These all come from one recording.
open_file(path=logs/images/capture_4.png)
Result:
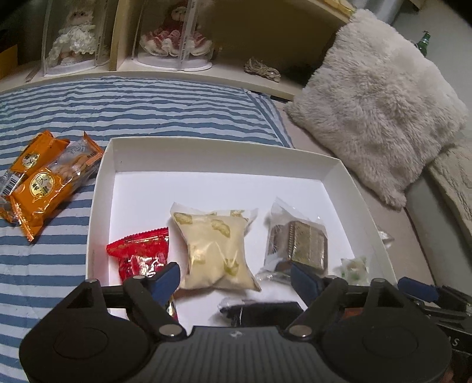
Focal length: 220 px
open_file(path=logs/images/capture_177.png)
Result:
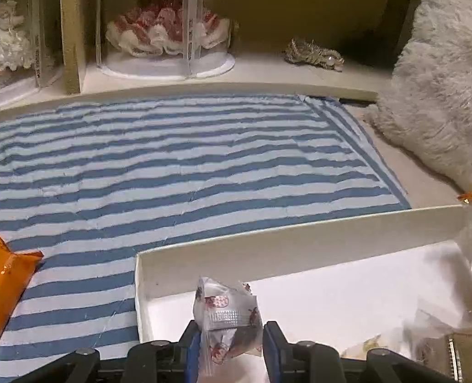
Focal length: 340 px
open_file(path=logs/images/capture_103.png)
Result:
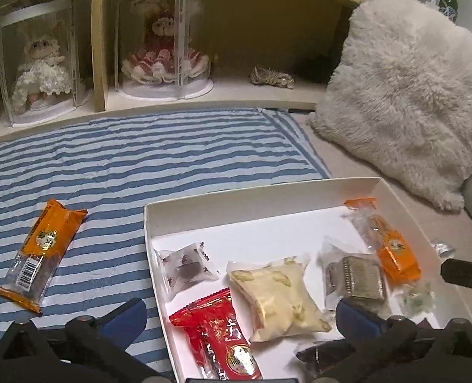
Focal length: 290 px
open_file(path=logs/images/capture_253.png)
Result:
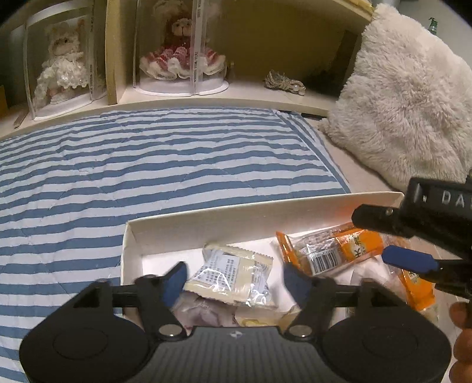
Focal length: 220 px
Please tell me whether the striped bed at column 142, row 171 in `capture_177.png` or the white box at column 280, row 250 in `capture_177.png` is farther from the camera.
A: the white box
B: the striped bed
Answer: B
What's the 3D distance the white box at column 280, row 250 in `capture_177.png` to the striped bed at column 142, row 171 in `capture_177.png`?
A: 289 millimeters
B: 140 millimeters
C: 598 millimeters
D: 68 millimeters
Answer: B
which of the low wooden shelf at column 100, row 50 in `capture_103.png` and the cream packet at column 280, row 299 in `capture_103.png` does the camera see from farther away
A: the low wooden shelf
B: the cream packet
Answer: A
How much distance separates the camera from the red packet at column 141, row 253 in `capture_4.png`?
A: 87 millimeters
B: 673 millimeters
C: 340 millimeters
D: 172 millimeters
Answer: D
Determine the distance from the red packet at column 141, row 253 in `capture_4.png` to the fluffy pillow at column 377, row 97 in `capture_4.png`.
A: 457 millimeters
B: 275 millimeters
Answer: A
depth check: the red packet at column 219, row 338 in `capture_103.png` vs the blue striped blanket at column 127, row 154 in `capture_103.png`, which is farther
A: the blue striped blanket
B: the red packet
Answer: A
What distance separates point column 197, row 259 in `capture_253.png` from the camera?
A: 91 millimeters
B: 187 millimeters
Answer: B
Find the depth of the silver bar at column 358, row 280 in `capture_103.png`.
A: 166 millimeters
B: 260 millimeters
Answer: B
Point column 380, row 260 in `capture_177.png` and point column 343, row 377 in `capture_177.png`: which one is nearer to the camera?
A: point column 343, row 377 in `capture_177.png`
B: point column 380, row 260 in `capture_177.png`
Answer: A
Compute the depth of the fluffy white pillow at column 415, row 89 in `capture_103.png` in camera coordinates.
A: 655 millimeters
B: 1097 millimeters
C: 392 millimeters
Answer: C
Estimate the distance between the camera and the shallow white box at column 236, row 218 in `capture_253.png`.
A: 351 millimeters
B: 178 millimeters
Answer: B
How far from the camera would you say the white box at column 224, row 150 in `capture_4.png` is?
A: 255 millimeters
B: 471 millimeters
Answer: A
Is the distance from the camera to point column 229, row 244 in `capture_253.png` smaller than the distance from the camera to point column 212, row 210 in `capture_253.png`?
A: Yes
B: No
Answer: B
